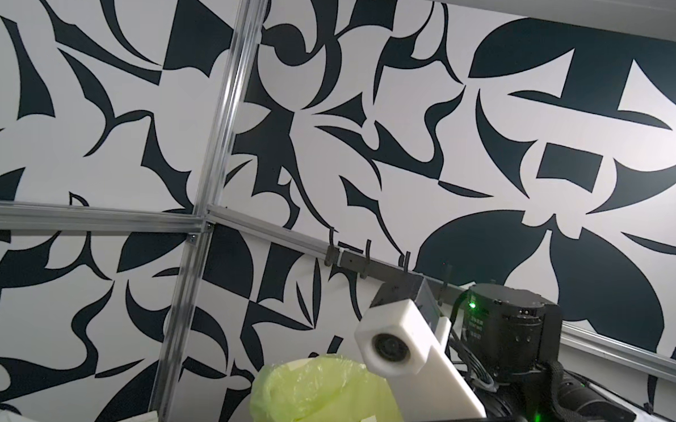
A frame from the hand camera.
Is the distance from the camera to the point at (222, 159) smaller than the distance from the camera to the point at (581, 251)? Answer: no
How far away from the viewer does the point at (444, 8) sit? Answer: roughly 0.715 meters
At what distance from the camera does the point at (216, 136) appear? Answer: roughly 0.863 meters
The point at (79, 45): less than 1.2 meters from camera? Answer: yes
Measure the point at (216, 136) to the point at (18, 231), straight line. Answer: roughly 0.371 meters
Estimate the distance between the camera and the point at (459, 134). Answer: roughly 0.693 meters
